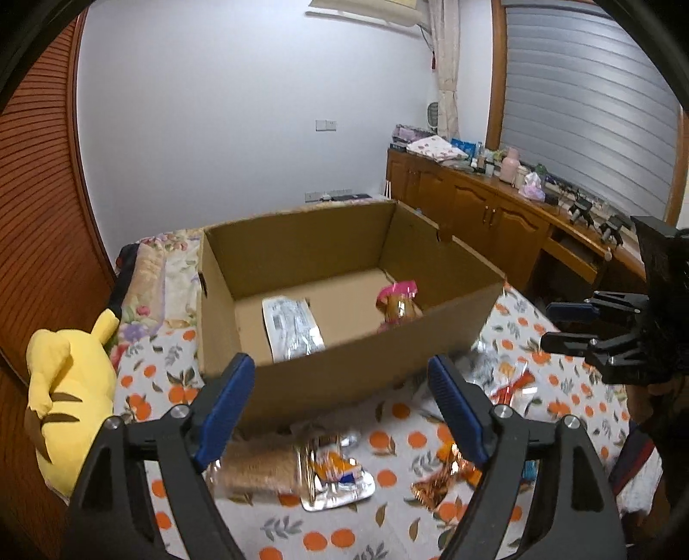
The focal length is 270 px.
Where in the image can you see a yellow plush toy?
(65,388)

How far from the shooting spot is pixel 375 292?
1.382 ft

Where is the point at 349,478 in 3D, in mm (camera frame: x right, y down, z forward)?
(5, 169, 189)

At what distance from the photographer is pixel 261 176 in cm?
182.9

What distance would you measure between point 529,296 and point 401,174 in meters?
1.399

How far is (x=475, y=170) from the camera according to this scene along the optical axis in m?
1.541

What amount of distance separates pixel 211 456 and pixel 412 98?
101.28 inches

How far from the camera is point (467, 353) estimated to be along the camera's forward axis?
0.311 meters

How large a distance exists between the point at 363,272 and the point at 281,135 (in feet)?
5.633

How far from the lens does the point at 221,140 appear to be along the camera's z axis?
5.002 feet

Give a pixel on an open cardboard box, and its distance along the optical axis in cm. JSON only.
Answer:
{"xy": [345, 371], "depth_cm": 20.6}

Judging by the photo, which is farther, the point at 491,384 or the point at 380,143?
the point at 380,143

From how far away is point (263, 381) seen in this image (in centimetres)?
17.0

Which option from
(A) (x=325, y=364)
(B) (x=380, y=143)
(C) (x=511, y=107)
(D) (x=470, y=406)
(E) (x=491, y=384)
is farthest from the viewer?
(B) (x=380, y=143)

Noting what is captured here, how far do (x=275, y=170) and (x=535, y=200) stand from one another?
179.7 cm

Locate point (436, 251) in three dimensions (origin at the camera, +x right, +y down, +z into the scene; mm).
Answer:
(130, -48, 352)

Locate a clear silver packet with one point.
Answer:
(293, 330)

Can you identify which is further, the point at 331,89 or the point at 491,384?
the point at 331,89

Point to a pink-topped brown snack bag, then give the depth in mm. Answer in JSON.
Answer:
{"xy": [396, 304], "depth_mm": 357}

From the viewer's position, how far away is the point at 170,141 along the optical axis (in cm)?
134.3

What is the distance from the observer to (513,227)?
4.014 feet
